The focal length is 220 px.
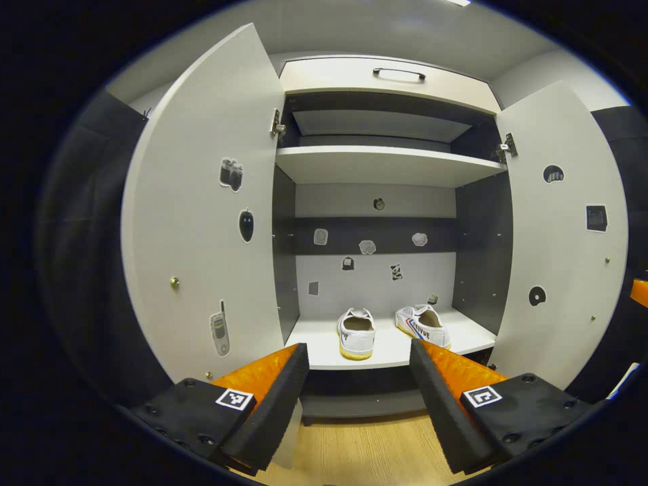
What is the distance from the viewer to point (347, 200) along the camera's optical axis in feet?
2.116

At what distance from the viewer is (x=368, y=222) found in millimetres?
640

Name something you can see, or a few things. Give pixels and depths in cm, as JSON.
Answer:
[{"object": "cabinet shelf", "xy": [324, 344], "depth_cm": 46.5}]

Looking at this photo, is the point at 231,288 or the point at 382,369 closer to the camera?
the point at 231,288

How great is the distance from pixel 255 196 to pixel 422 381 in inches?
12.36

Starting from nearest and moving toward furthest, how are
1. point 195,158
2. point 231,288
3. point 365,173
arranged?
1. point 195,158
2. point 231,288
3. point 365,173

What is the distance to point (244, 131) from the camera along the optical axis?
0.773ft

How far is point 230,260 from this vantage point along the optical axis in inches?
9.11

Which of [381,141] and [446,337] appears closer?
[446,337]

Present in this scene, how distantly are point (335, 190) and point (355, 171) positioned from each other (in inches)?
5.40

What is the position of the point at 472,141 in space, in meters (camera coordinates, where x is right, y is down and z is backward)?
(0.411, -0.341, -0.445)

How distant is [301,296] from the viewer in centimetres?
65.7

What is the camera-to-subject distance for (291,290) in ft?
1.880

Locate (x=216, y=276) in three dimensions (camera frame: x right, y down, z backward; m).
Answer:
(-0.111, 0.037, -0.198)

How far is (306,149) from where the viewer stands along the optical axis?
0.390 metres

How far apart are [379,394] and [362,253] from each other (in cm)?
48.5

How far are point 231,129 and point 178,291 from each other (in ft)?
0.663

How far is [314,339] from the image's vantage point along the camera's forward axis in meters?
0.494
